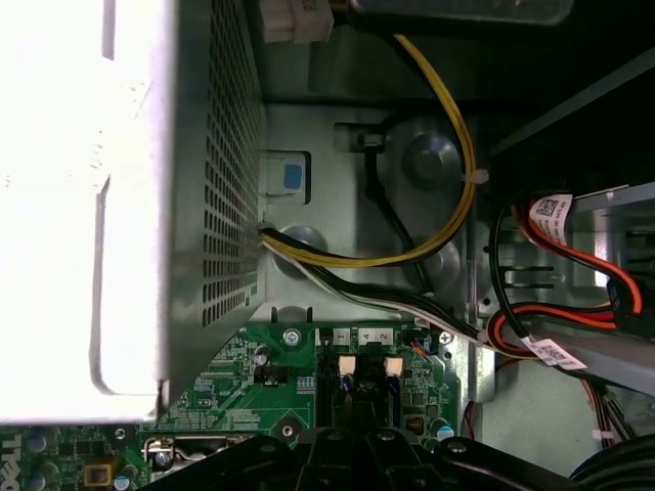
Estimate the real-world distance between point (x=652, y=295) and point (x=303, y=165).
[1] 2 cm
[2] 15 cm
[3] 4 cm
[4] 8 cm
[2] 15 cm
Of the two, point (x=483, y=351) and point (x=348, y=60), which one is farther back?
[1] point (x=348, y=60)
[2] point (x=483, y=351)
[2] point (x=483, y=351)
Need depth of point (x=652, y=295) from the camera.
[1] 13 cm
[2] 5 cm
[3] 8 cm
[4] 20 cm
[1] 13 cm
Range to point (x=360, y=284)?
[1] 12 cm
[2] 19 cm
[2] 19 cm
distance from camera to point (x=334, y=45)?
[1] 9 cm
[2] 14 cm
[2] 14 cm
